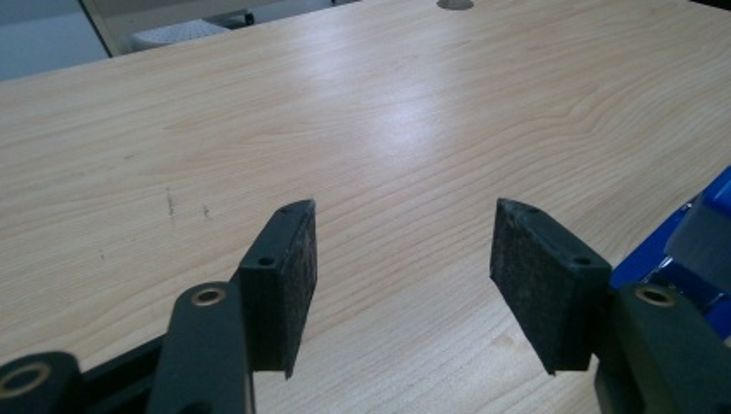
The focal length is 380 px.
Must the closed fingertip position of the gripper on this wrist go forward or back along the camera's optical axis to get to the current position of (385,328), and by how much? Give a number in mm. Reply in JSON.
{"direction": "forward", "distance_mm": 73}

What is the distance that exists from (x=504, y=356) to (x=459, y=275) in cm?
4.7

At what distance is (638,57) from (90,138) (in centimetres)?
52.1

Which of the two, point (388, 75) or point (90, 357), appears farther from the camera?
point (388, 75)

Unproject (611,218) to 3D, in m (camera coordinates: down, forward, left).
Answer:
(0.007, 0.232, -0.153)

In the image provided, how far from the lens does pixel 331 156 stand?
0.928 ft

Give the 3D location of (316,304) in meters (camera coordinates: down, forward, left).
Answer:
(0.051, 0.197, 0.026)

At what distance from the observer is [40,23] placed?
3.304 ft

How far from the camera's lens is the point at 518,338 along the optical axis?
18.1 centimetres

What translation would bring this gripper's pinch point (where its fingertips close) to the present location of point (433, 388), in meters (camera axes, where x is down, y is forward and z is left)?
(0.073, 0.052, -0.021)

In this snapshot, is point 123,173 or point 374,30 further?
point 374,30

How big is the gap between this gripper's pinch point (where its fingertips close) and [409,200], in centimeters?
13.6

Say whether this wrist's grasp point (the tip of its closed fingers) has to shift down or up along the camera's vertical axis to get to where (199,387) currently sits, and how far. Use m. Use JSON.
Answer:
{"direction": "down", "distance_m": 0.016}

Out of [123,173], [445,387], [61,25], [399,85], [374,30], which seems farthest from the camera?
[61,25]

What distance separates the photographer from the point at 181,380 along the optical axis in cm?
5.1

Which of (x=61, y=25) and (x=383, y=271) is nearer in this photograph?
(x=383, y=271)

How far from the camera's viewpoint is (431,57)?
0.392 m

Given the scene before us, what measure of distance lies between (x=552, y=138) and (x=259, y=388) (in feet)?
0.870

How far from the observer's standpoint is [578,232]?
0.225m

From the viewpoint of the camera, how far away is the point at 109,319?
19.4 cm

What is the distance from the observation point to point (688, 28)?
42.1 centimetres

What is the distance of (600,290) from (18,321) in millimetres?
263

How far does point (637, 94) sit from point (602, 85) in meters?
0.029

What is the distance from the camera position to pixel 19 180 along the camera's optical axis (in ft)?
0.902

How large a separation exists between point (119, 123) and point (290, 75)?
160 millimetres

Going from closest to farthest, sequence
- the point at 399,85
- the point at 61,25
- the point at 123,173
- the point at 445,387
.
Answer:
the point at 445,387 → the point at 123,173 → the point at 399,85 → the point at 61,25

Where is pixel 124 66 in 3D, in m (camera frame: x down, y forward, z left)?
(-0.152, 0.400, 0.260)
